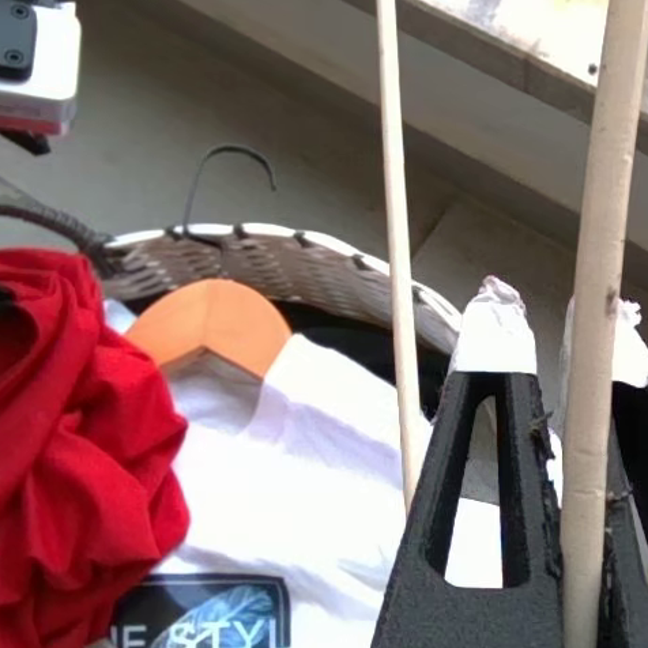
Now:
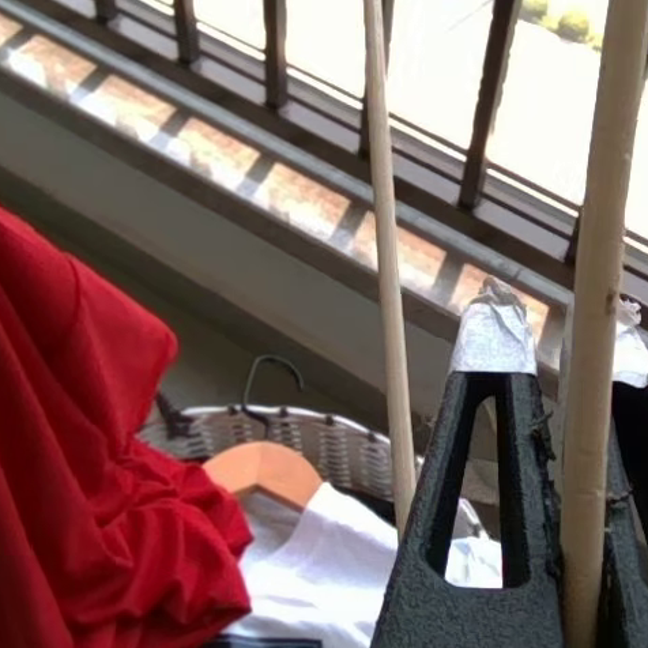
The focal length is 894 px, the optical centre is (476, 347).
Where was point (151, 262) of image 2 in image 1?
out of view
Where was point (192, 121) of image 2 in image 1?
out of view
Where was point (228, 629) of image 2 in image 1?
[159, 569]
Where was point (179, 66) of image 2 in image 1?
out of view
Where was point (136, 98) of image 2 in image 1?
out of view
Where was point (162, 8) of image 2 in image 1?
out of view
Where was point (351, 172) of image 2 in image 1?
out of view
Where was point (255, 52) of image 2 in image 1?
out of view
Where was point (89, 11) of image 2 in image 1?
out of view
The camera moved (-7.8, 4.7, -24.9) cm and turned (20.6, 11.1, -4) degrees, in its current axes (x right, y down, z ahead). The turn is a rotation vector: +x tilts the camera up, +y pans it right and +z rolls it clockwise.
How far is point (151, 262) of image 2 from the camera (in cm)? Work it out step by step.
Same point in image 1: out of view, so can't triangulate
Depth: about 114.9 cm
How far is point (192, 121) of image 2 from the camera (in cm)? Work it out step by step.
Same point in image 1: out of view, so can't triangulate
Depth: about 101.1 cm
